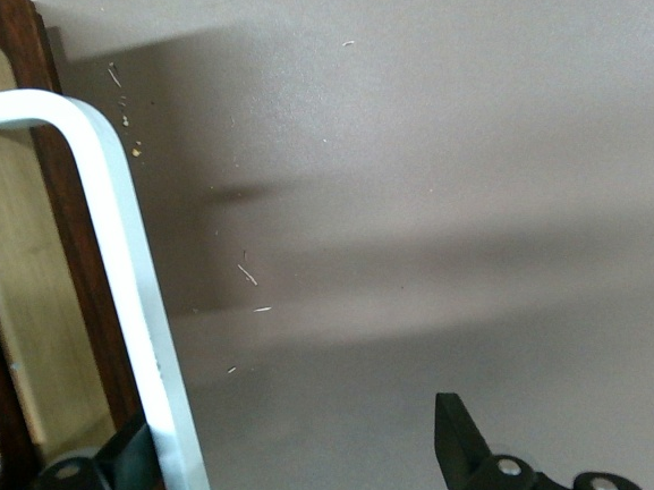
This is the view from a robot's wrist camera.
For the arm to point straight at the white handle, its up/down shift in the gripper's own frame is 0.102 m up.
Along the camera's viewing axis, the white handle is 0.121 m out.
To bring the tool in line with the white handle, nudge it left.
